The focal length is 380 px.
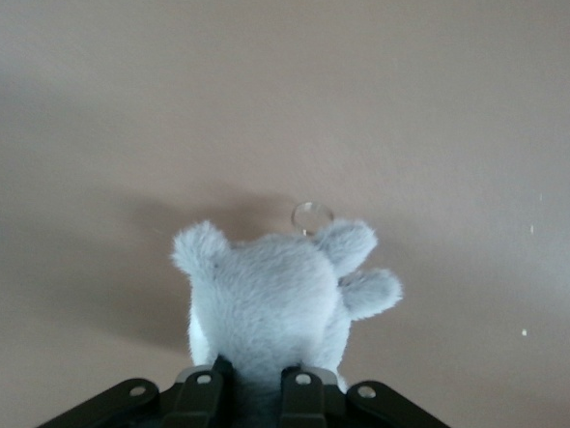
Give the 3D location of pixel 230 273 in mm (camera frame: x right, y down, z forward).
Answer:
(-20, 22, 134)

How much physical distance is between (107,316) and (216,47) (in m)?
0.170

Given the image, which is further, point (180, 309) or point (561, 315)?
point (561, 315)

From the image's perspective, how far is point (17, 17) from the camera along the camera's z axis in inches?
7.45

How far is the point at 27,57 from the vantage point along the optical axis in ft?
0.633

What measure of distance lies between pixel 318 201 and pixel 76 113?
14.6 cm

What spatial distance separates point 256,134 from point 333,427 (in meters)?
0.163

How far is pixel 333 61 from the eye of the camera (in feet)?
0.741

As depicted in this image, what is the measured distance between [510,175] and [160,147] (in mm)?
238

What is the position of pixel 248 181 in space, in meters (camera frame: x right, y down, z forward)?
(-0.022, -0.020, 0.227)

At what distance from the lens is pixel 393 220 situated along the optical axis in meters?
0.252

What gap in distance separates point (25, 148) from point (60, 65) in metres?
0.048

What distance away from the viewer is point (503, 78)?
25.1cm

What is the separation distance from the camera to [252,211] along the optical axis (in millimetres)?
231

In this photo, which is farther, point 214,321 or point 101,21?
point 101,21

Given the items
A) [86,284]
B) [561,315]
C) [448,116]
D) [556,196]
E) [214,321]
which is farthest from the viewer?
[561,315]

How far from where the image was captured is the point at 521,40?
9.79 inches

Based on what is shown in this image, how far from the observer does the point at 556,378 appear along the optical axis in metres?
0.311

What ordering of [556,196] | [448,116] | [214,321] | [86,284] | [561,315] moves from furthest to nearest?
[561,315]
[556,196]
[448,116]
[86,284]
[214,321]

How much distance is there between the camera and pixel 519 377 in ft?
0.990

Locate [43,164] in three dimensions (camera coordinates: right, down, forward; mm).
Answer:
(-131, -27, 203)

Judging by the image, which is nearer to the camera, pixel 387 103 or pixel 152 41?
pixel 152 41

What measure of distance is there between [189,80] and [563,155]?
0.266 m
